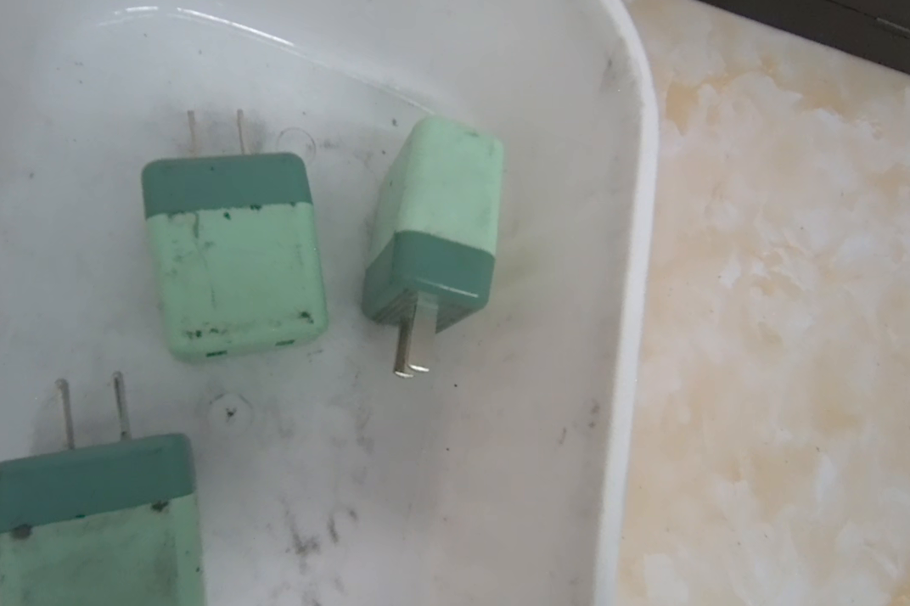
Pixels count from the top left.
Width-wise, the mint green plug at (229,208) comes in at 38 millimetres.
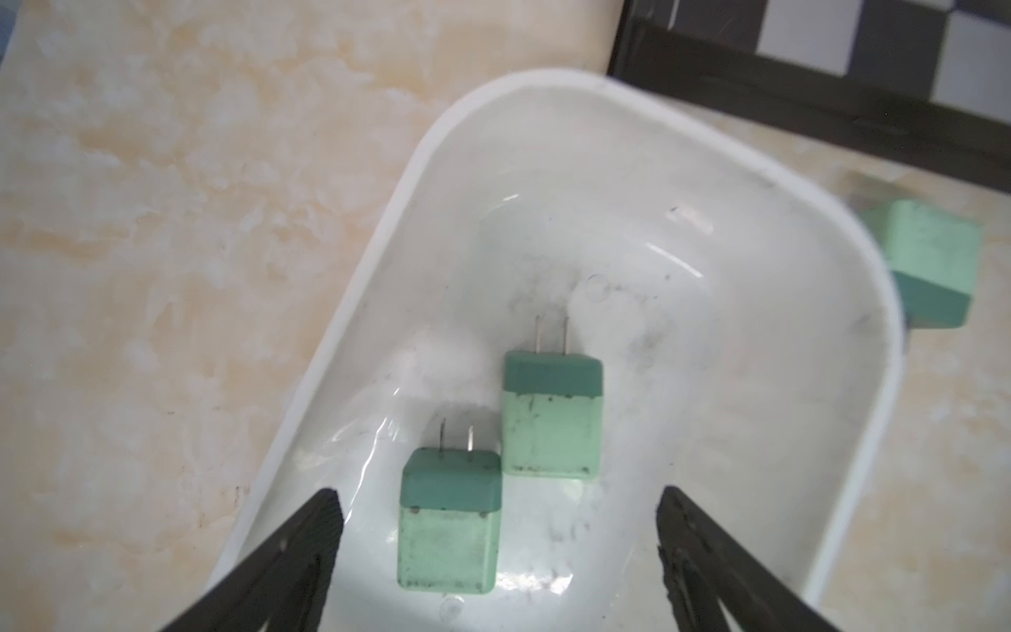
Width-wise, the teal box at (553,387) comes in at 40 millimetres.
